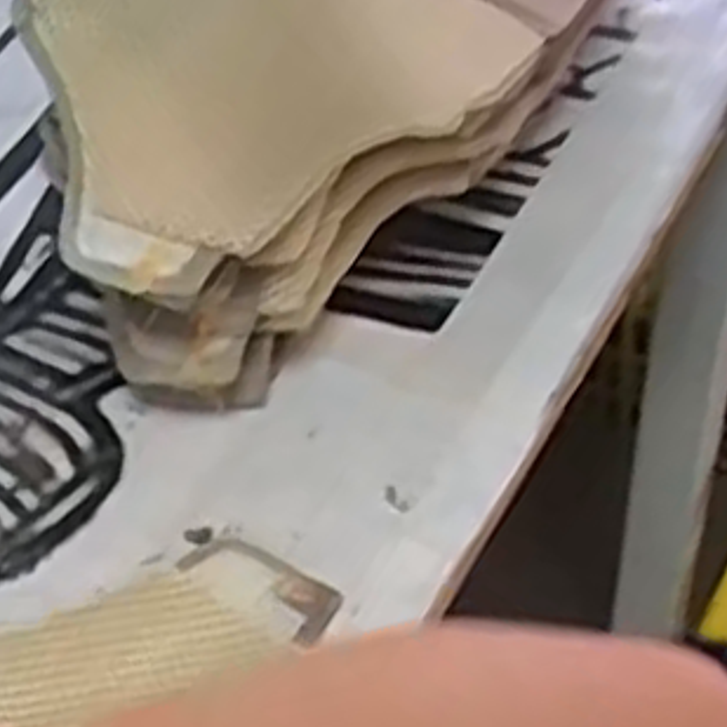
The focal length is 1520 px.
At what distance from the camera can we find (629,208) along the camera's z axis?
1.643ft

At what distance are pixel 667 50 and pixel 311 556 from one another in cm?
25.3

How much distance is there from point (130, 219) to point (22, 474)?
8.4 cm

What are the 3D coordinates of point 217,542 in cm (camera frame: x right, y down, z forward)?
(-4.0, 4.9, 41.1)

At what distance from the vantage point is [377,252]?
493 mm

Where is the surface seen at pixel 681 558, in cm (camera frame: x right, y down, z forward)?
(19.0, 11.9, 94.8)

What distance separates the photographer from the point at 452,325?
1.547ft

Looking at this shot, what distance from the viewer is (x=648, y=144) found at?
52.5 centimetres

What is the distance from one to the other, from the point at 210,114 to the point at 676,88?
0.20 meters

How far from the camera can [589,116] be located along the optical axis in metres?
0.53

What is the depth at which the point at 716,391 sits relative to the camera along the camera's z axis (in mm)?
868

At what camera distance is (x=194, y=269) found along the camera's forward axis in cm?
39.6

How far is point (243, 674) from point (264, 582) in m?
0.09

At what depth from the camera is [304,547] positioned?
16.10 inches

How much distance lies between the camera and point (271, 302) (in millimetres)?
424

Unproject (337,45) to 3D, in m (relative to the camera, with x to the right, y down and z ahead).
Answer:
(-0.008, -0.090, 0.438)

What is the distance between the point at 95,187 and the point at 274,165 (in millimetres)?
49
